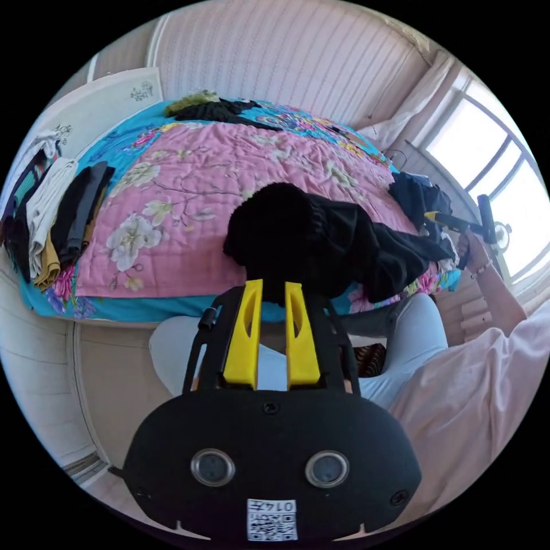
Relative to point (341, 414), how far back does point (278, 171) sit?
Point (278, 171) is farther by 44.3 centimetres.
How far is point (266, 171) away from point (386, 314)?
Close to 66.6 centimetres.
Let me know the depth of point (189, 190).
It's about 34.9 centimetres away.
